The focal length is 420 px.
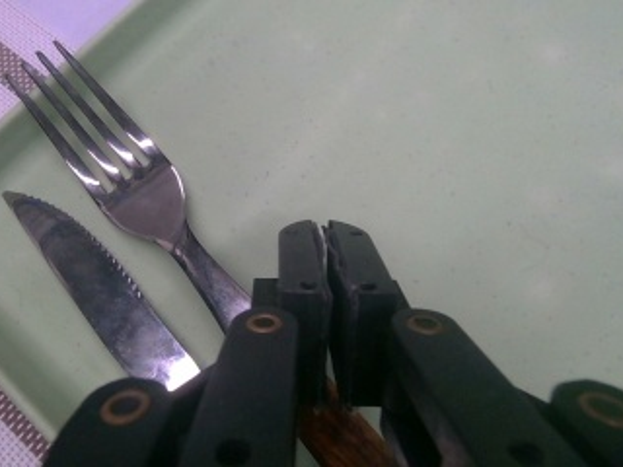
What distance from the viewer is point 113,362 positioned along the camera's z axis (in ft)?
0.35

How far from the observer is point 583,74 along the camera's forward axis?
14.1 cm

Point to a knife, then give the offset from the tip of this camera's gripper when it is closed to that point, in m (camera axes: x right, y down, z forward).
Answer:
(92, 283), offset (-0.061, 0.006, -0.001)

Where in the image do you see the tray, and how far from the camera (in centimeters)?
(487,154), 13.1 centimeters

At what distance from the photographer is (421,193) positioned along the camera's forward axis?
0.414 ft

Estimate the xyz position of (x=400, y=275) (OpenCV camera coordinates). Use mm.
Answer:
(24, 11, 118)

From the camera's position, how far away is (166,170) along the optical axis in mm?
123

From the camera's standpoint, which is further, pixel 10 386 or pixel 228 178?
pixel 228 178

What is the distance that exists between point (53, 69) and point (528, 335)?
0.15 m

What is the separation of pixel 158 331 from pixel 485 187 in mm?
101

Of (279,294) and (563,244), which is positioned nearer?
(279,294)

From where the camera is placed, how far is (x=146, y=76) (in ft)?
0.44

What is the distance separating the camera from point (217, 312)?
0.11m

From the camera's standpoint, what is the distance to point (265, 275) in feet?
0.37

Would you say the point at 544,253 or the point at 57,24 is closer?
the point at 544,253

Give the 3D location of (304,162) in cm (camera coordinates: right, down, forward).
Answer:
(-0.2, -2.1, 12.7)

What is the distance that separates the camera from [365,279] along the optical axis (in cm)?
7.9

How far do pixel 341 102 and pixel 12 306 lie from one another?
0.372 feet

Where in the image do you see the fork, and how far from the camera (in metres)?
(127,183), 0.121 metres

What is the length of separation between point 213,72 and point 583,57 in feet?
0.39
